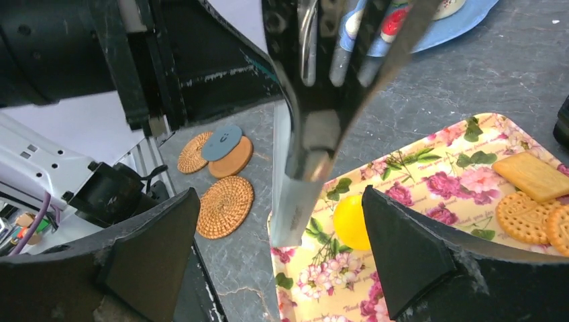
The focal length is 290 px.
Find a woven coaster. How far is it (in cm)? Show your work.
Pixel: (226, 200)
Endpoints: (198, 232), (248, 182)
Size in the image = √((248 − 198)² + (232 − 182)²) = 71 px
Real size ≈ 10.6 cm
Distance from the camera = focal length × real size ÷ size in the image = 290 × 10.6 ÷ 71 = 43.3 cm
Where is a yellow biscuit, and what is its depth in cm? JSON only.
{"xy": [524, 170], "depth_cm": 26.4}
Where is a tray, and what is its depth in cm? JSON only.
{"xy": [435, 174], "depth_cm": 31.8}
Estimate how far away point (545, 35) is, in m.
0.36
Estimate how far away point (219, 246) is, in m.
0.41
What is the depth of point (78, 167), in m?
0.38
